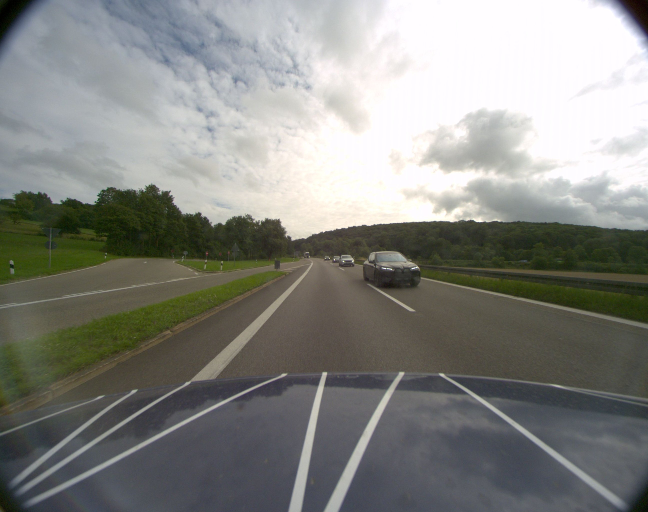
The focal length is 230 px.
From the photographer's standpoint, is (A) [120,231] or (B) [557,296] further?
(A) [120,231]

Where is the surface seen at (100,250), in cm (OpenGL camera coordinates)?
(-4442, 150, -4499)

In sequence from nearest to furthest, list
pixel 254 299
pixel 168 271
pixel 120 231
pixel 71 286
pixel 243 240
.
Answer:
1. pixel 254 299
2. pixel 71 286
3. pixel 168 271
4. pixel 120 231
5. pixel 243 240

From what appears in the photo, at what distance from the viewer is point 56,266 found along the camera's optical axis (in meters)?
21.2

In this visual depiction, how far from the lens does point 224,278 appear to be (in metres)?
17.1

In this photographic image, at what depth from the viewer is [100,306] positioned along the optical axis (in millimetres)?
7927

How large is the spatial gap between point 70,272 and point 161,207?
45302mm

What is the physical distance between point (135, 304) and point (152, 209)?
57995 millimetres

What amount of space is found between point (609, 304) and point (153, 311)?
11699mm

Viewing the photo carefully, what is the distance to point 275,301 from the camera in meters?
8.67

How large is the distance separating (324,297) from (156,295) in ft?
24.5

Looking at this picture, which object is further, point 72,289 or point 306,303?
point 72,289

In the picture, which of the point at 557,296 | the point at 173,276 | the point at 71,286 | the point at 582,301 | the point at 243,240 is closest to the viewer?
the point at 582,301

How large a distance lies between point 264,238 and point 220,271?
57.7m

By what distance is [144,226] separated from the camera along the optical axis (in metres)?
52.0

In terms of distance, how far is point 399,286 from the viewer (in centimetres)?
1147

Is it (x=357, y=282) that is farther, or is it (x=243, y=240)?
(x=243, y=240)

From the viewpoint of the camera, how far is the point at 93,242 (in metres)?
69.2

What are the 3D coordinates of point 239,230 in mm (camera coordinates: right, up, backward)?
(-26298, 8721, -70037)

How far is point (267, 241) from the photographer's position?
79.8 meters

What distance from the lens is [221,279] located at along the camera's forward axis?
16865 millimetres

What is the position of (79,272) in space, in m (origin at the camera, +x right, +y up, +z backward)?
(-20.02, -1.13, -18.57)

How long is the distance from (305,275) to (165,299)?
1160cm
